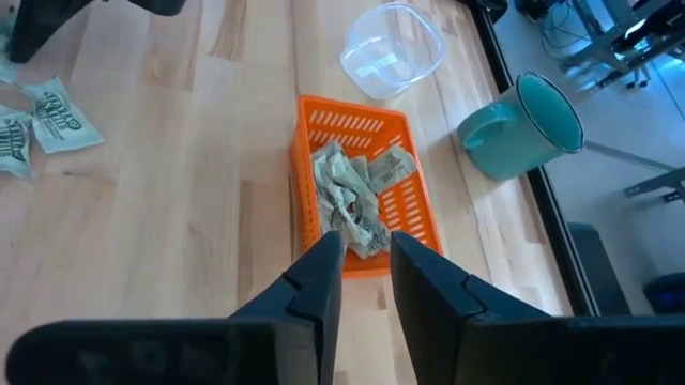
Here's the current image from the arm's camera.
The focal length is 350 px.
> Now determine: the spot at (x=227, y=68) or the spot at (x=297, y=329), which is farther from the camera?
The farther one is the spot at (x=227, y=68).
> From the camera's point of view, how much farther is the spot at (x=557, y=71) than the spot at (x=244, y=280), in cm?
261 cm farther.
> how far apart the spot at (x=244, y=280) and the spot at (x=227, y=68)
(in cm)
~20 cm
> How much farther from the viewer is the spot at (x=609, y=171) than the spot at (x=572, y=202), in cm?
Depth difference is 40 cm.
